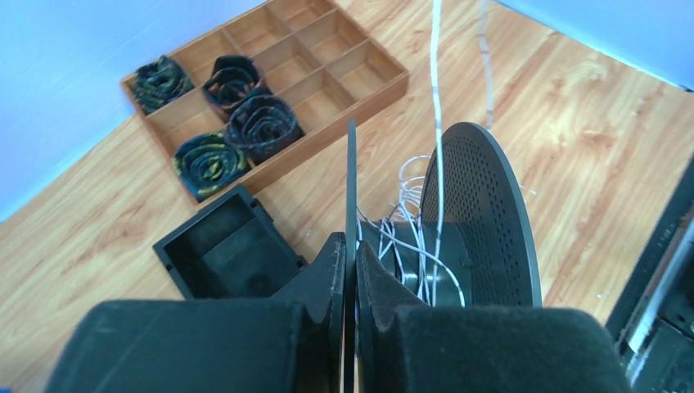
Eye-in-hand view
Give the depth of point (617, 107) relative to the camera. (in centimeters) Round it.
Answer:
53 centimeters
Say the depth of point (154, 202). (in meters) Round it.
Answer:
0.50 meters
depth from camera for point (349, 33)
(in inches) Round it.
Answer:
23 inches
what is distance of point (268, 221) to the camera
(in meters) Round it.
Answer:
0.39 meters
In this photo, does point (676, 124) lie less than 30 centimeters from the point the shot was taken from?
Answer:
no
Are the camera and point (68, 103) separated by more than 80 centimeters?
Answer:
no
